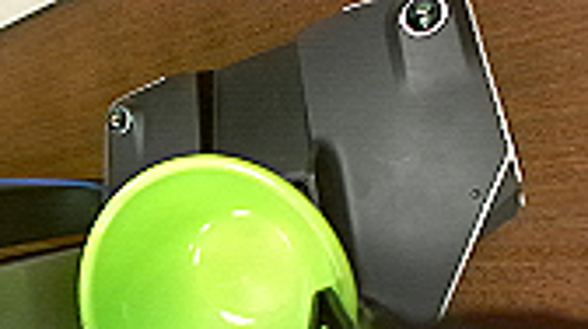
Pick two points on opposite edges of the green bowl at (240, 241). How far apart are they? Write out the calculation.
Physical size: about 11.3 cm
Edges: (89, 241), (337, 241)
Apparent size = 337 - 89 = 248 px
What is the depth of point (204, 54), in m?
0.805
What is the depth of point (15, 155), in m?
1.062
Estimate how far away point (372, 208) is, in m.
0.390
